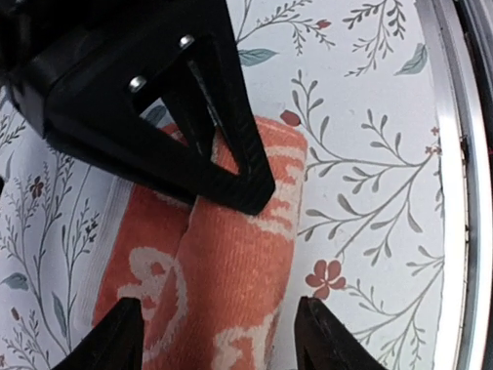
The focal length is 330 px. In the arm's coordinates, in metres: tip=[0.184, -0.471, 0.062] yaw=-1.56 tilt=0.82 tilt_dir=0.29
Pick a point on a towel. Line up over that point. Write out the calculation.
Towel: pixel (204, 266)
Where the gripper would land: (225, 309)
Error right in the picture ≈ -0.009 m
Error up in the picture ≈ 0.015 m
Picture right, in the arm's axes = (cos(yaw), sin(yaw)) = (cos(-1.56), sin(-1.56)) = (0.011, -1.000)
Picture up, in the arm's axes = (-sin(yaw), cos(yaw)) = (1.000, 0.011)
Move = error right * picture right + error up * picture up = -0.009 * (0.011, -1.000) + 0.015 * (1.000, 0.011) = (0.015, 0.009) m
New position = tip + move = (0.184, -0.471) + (0.015, 0.009) = (0.199, -0.462) m
Distance to move = sqrt(0.015^2 + 0.009^2) = 0.017 m
Lined up already (within 0.02 m)? 0.017 < 0.02, so yes
